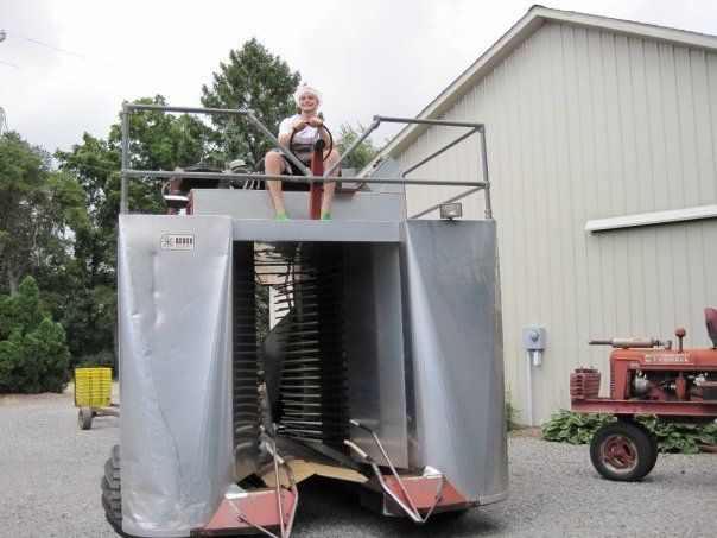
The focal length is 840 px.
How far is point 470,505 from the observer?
5617 millimetres

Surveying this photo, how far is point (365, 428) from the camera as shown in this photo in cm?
645

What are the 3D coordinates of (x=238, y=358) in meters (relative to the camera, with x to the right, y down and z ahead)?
(-0.92, 0.68, 6.39)

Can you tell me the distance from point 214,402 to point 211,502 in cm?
62

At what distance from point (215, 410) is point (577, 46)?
828 centimetres

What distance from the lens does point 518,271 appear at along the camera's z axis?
12.0 m

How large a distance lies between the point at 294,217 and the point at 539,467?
425 cm

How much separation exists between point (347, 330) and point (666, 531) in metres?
2.78

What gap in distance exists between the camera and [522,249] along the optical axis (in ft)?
39.4

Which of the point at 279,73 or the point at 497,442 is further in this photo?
the point at 279,73

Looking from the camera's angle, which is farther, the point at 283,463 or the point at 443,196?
the point at 443,196

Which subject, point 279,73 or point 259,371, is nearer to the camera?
point 259,371

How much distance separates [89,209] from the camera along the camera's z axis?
4534 centimetres

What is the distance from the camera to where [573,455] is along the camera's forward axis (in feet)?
31.4

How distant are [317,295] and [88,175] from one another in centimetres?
3878

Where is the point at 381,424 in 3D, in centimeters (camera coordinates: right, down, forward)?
(17, 116, 627)

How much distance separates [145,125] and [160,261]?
3420 centimetres

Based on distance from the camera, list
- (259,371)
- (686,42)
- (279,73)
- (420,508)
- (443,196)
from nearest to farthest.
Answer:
1. (420,508)
2. (259,371)
3. (686,42)
4. (443,196)
5. (279,73)

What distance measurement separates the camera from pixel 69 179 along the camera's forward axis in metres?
42.7

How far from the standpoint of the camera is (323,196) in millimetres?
6215

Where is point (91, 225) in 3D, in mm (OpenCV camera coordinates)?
(-13808, -2276, 43344)

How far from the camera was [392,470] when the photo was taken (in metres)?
5.64

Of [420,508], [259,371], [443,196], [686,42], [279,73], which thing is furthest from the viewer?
[279,73]
